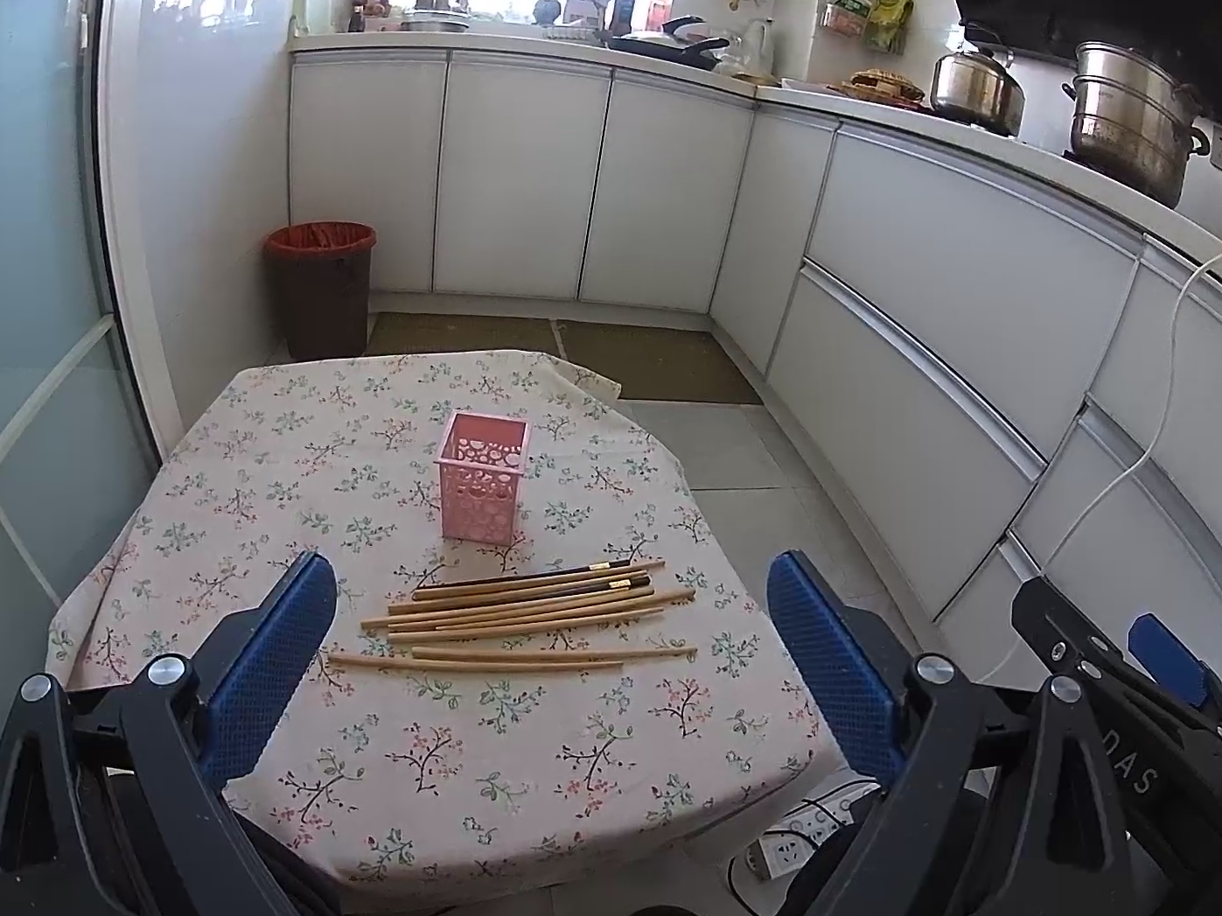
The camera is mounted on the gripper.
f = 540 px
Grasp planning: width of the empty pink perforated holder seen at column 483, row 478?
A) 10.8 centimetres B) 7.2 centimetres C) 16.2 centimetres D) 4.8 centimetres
B
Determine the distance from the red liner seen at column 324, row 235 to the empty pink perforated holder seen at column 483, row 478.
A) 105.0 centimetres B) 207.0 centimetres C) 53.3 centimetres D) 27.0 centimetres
A
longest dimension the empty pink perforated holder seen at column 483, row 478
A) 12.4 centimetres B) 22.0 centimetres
A
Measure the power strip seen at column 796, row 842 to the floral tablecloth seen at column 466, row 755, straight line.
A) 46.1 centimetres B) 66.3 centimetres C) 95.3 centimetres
A
